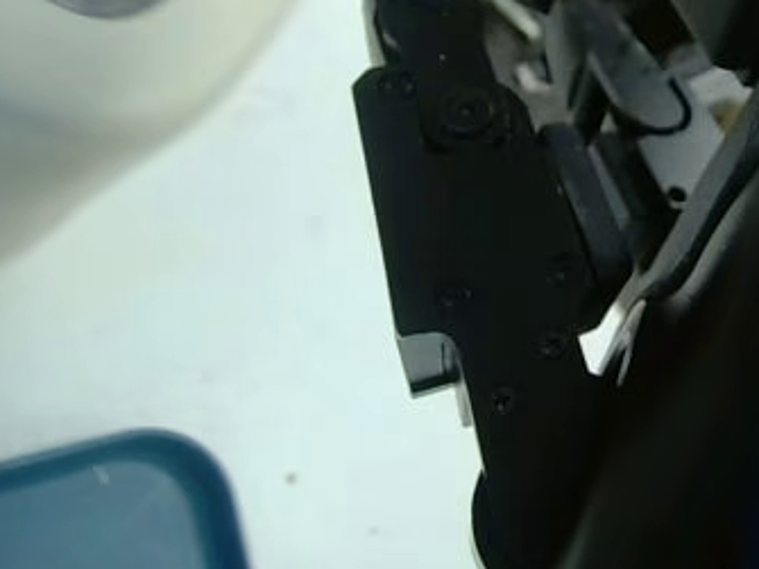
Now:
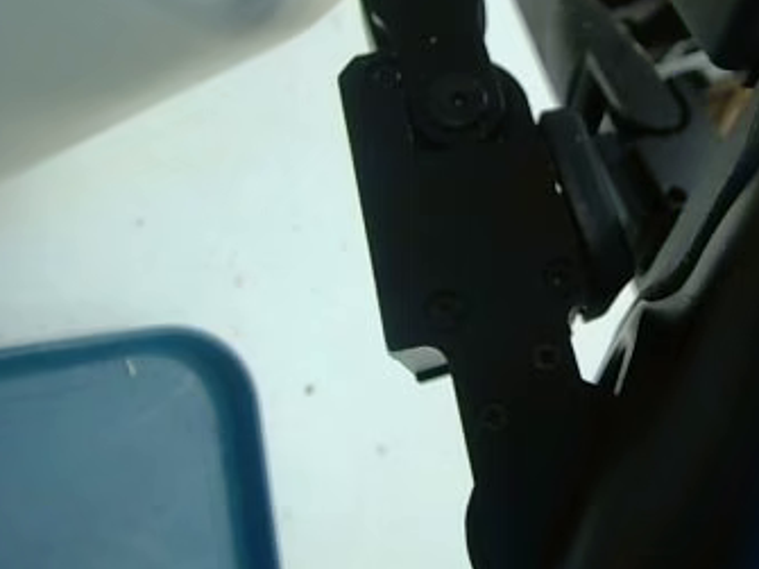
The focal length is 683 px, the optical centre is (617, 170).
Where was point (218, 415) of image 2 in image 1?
[197, 515]
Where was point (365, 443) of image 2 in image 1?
[358, 524]
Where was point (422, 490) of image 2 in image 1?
[423, 566]
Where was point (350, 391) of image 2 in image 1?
[336, 472]
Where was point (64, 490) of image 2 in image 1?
out of view
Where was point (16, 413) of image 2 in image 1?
out of view
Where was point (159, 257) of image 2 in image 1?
[124, 360]
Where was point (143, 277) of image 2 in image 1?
[109, 383]
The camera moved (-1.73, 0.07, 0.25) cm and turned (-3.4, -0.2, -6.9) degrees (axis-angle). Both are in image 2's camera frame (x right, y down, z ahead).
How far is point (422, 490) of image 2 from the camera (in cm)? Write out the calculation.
Match in image 1: (423, 566)
Lens distortion: small
Without the rotation = (423, 566) rotated by (3.4, 0.2, 6.9) degrees = (389, 488)
Parallax in x = 389 − 422 = -33 px
Pixels from centre = 389 − 617 = -228 px
Depth = (focal length × move right − pixels from centre × move ahead) / parallax = (683 × (-1.73) − (-228) × 0.25) / (-33) = (-1181.59 − (-57)) / (-33) = -1124.59 / (-33) = 34.1 cm
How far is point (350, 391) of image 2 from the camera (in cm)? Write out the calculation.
Match in image 1: (336, 472)
Lens distortion: small
Without the rotation = (336, 472) rotated by (3.4, 0.2, 6.9) degrees = (314, 390)
Parallax in x = 314 − 350 = -36 px
Pixels from centre = 314 − 617 = -303 px
Depth = (focal length × move right − pixels from centre × move ahead) / parallax = (683 × (-1.73) − (-303) × 0.25) / (-36) = (-1181.59 − (-75.75)) / (-36) = -1105.84 / (-36) = 30.7 cm
